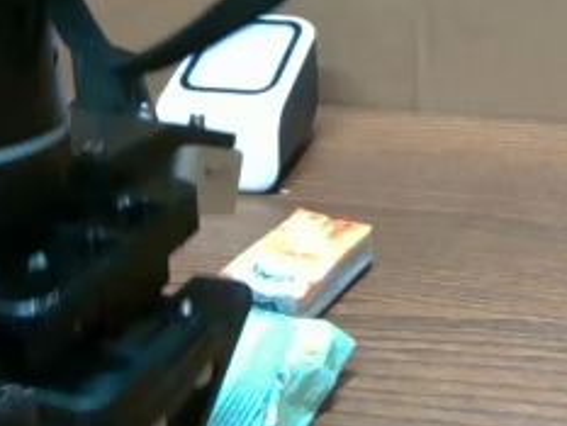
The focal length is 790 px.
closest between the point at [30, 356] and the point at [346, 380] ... The point at [30, 356].
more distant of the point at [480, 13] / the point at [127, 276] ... The point at [480, 13].
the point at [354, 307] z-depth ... 42.5 centimeters.
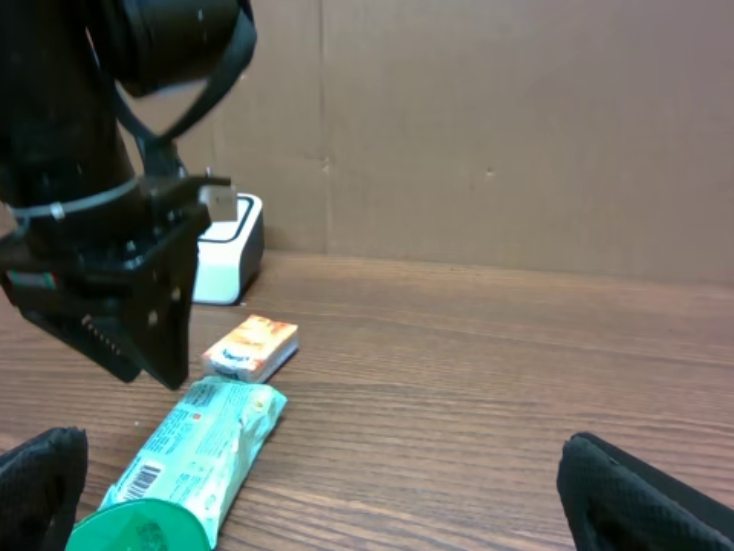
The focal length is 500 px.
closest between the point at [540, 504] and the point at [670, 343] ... The point at [540, 504].
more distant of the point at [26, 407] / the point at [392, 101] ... The point at [392, 101].
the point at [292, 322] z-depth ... 49.7 centimeters.
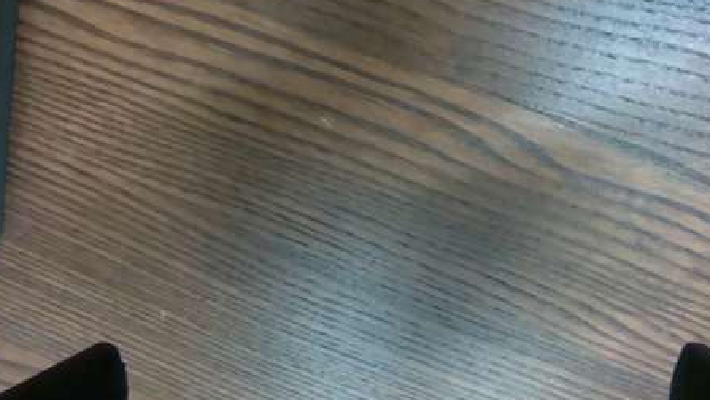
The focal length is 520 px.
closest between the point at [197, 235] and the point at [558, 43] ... The point at [558, 43].
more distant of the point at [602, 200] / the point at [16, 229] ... The point at [16, 229].
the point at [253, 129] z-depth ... 17.4 centimeters.
